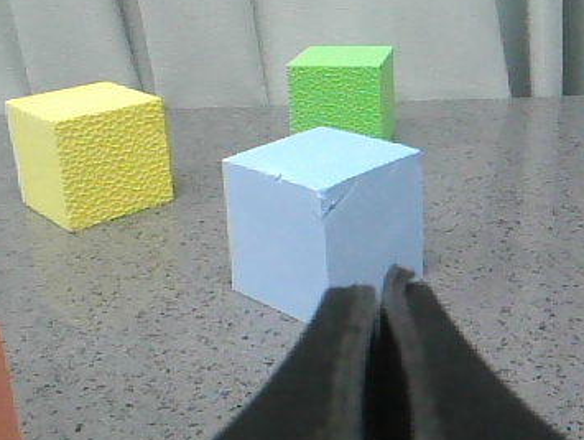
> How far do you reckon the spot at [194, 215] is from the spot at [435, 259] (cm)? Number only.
13.9
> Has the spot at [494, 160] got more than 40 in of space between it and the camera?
No.
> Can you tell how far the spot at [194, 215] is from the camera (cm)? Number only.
44.2
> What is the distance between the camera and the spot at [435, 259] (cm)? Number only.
37.1
